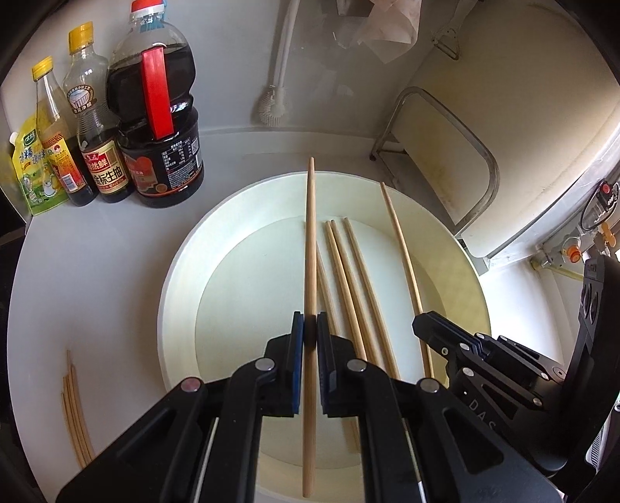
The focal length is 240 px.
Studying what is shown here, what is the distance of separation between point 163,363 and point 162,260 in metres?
0.151

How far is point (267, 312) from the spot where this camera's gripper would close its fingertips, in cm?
8.5

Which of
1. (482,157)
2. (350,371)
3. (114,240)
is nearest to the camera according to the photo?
(350,371)

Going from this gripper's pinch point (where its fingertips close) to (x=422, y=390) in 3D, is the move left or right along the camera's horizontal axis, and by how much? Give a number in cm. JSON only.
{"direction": "right", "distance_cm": 3.6}

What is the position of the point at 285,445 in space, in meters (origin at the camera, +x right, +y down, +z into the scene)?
(-0.020, 0.154, 0.151)

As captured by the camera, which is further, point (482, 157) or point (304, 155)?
point (304, 155)

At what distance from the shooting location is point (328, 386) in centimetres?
7.0

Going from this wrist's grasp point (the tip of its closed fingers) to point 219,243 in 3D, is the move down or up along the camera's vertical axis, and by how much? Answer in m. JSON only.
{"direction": "up", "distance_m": 0.048}

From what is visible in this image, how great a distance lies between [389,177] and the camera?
0.358m

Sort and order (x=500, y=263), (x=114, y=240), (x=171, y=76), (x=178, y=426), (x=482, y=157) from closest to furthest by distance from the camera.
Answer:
(x=178, y=426)
(x=171, y=76)
(x=482, y=157)
(x=114, y=240)
(x=500, y=263)

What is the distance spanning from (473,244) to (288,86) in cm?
31.4

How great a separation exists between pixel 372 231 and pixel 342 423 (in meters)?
0.211

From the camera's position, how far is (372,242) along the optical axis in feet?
0.878

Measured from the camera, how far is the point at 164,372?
11.4cm

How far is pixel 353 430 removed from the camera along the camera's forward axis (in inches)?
6.54

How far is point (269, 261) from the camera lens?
0.230 meters

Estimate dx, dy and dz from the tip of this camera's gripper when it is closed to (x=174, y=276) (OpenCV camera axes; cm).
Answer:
(-9.5, -2.3, 1.8)

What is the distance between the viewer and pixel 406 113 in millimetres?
293

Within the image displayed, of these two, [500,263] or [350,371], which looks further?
[500,263]

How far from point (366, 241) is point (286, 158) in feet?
0.630

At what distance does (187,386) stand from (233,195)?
0.525 feet

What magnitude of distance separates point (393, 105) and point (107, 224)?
0.464 m

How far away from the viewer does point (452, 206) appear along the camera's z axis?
0.256m

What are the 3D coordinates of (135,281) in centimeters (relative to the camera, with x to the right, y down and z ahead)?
(-19.5, 2.5, 21.2)

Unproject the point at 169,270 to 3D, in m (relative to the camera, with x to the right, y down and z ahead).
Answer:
(-0.099, 0.008, 0.147)

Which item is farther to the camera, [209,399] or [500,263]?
[500,263]

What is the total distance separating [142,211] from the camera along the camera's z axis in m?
0.255
